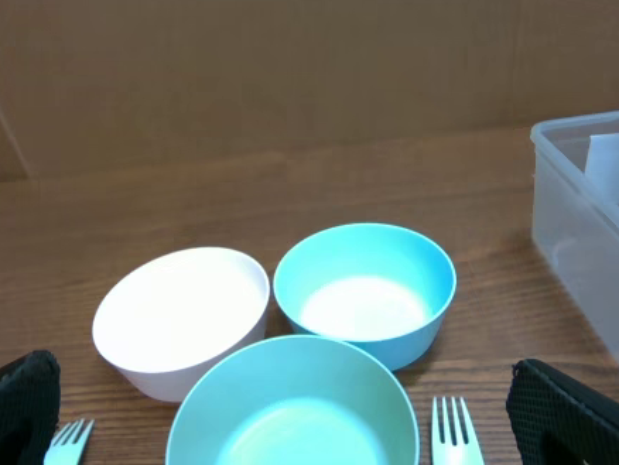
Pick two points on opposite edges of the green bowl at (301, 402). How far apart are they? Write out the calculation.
True size ≈ 11.4 cm
Opposite edges: (185, 399), (409, 399)
Apparent size = 409 - 185 = 224 px
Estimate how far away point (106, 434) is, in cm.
28.3
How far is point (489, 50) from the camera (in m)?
0.536
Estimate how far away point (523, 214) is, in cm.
41.8
